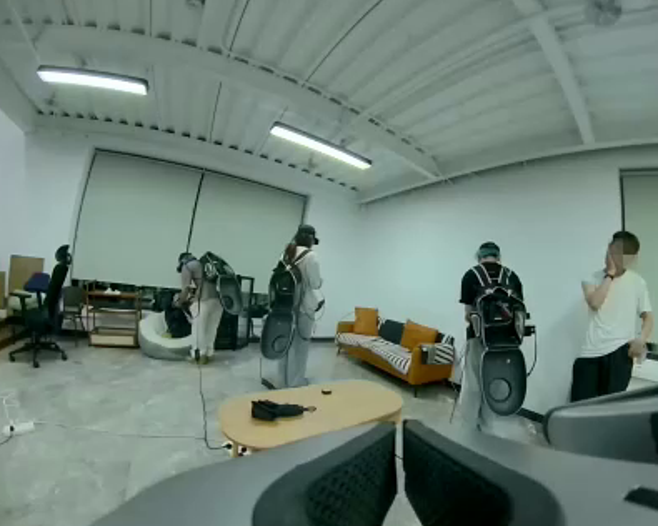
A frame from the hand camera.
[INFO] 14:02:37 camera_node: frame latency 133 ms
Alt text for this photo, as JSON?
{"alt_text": "People, some wearing backpacks, standing in a bright room with a sofa and a low table"}
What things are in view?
There are people, backpacks, a sofa with cushions, a low table, an office chair, window blinds and ceiling lights.
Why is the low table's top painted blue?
It isn't blue; it's a light wood colour.
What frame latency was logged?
133 ms
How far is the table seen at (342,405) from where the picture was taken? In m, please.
1.20
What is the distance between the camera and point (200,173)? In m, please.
3.87
